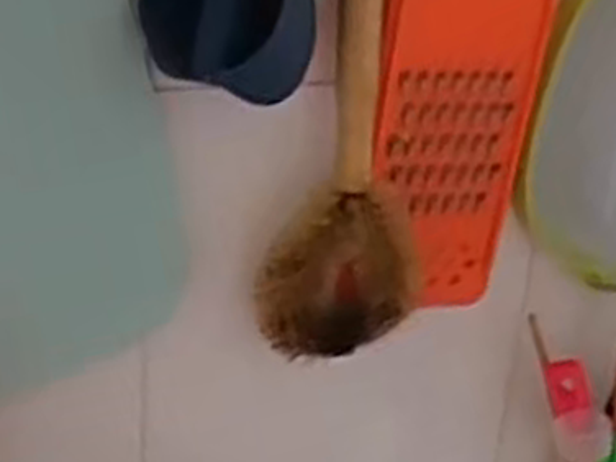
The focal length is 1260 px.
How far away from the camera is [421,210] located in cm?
64.6

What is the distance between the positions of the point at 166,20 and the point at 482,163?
0.190 meters

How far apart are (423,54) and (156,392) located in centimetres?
22.2

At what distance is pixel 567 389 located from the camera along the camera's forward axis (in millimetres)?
678

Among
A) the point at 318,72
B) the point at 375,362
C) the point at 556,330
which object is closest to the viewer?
the point at 318,72

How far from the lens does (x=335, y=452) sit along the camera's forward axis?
92.2cm

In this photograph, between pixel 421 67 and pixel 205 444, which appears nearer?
pixel 421 67

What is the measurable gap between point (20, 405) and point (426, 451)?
36.8 centimetres

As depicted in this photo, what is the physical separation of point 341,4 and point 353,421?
0.421 metres

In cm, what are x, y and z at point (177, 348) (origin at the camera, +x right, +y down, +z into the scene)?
(-6.7, 6.0, 65.2)

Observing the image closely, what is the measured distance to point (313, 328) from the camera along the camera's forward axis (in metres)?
0.631

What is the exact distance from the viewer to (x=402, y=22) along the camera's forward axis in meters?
0.586

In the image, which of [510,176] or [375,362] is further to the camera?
[375,362]

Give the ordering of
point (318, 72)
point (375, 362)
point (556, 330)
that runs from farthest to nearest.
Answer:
point (375, 362), point (556, 330), point (318, 72)

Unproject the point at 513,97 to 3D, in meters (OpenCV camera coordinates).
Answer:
(0.102, -0.066, 0.628)

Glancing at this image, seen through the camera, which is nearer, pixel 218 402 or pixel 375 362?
pixel 218 402

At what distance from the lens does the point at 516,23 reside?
0.607 m

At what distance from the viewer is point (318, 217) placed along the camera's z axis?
1.948ft

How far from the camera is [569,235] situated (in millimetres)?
658

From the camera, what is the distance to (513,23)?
606 millimetres

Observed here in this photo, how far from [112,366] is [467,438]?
1.127ft

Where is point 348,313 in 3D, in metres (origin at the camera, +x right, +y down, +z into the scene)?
(0.020, 0.041, 0.629)
